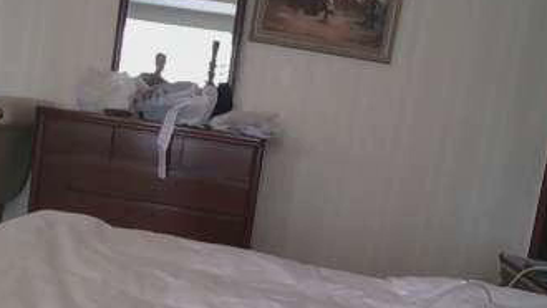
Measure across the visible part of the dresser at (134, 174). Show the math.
Actual size: about 115.3 cm
Opposite edges: (33, 159), (256, 192)
Size in pixels = sqrt((256 - 33)^2 + (192 - 159)^2) = 225 px
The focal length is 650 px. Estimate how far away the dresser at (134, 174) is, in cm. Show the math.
Depth = focal length * actual size / size in pixels = 650 * 115.3 / 225 = 333.1 cm
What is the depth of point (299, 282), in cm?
161.2
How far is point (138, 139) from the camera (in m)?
3.281
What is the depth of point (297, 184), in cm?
377.4
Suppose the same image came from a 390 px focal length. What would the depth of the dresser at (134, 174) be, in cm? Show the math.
Depth = focal length * actual size / size in pixels = 390 * 115.3 / 225 = 199.9 cm
